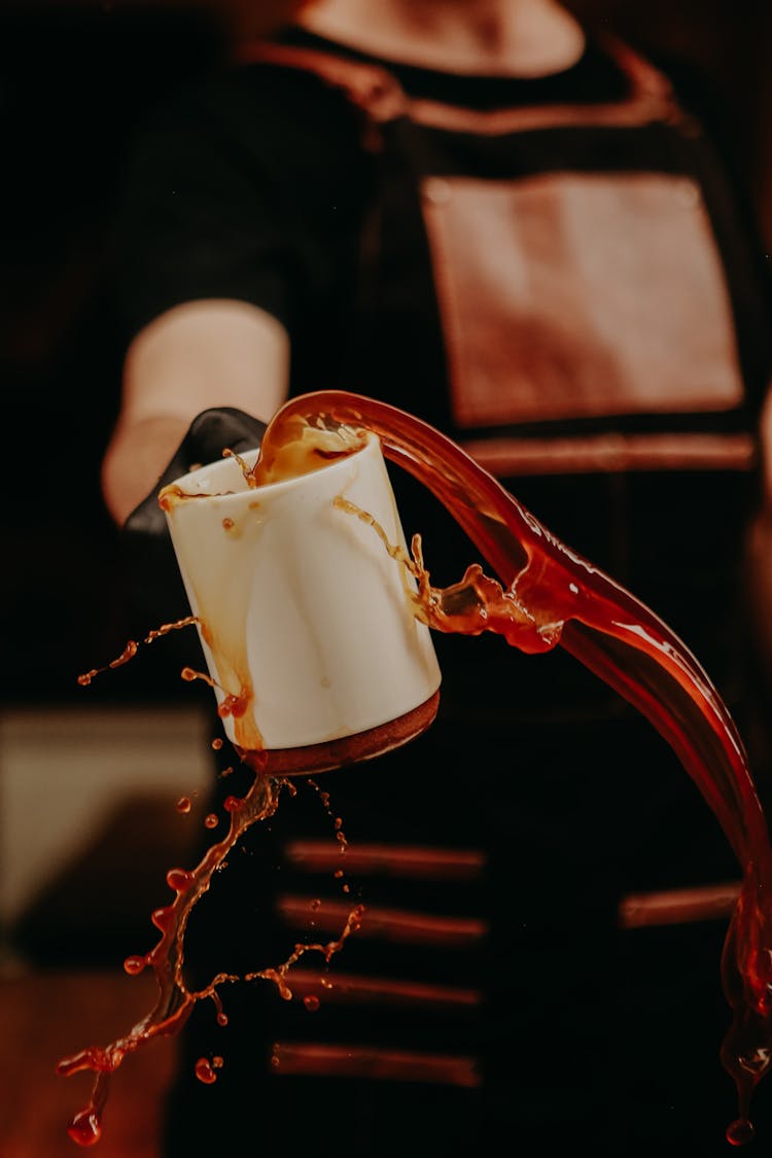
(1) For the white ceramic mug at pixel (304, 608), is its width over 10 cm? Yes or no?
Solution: no
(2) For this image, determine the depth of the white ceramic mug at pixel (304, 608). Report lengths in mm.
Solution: 572
